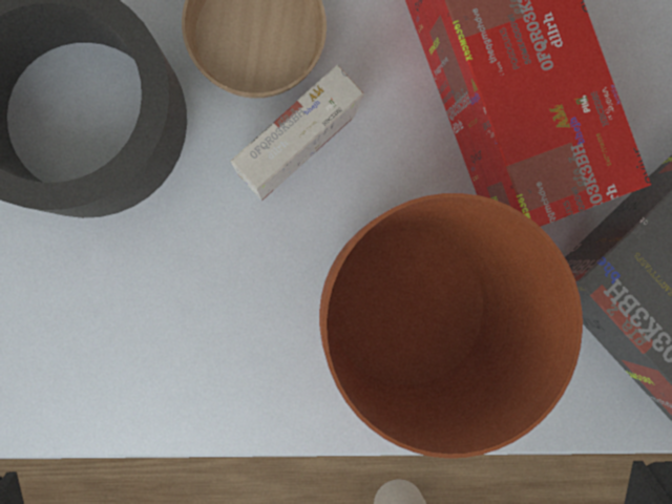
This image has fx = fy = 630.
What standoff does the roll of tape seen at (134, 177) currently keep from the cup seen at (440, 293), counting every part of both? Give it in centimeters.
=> 9.0 cm
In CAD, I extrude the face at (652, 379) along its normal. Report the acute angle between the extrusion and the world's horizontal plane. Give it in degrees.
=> 0°
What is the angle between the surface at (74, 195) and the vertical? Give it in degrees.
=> 90°
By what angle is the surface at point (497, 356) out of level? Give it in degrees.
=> 83°
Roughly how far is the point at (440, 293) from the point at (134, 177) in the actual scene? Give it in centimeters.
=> 15.8 cm
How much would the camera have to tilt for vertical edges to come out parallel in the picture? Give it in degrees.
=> 86°
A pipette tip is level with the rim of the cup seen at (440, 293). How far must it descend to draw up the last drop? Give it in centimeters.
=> 9.2 cm
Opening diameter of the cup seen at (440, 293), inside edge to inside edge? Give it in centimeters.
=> 9.3 cm
